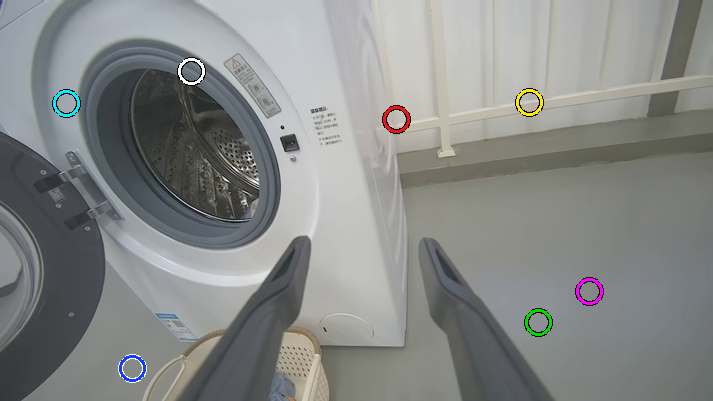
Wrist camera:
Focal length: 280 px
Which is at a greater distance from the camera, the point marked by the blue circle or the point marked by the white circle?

the point marked by the blue circle

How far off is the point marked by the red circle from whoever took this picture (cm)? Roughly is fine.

106 cm

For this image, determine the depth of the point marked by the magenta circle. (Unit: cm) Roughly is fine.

55 cm

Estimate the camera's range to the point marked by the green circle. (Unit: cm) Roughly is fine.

53 cm

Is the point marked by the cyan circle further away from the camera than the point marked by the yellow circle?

nope

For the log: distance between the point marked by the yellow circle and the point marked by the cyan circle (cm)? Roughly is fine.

122 cm

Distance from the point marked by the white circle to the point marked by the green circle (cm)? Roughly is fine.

73 cm

